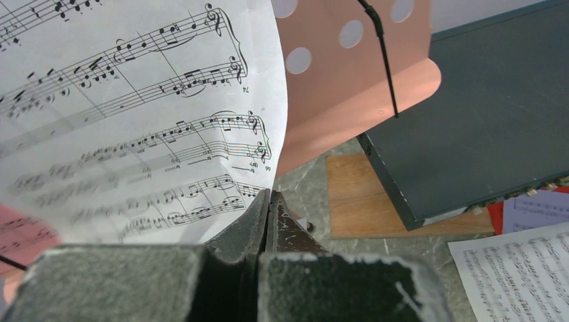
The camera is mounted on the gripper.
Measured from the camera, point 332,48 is 0.20 m away.
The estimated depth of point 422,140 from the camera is 0.37 m.
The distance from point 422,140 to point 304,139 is 0.21 m.
